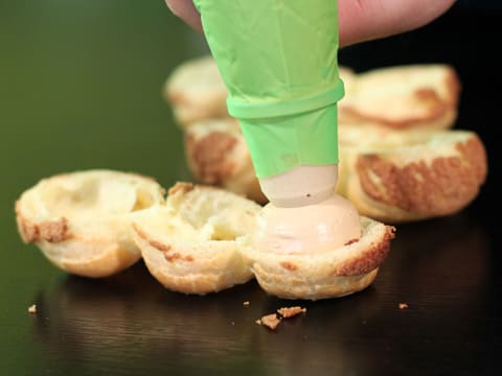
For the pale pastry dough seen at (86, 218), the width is 0.05 meters.
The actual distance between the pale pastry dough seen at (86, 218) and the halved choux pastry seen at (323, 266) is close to 0.09 meters.
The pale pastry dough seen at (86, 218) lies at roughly 0.49 meters from the camera.
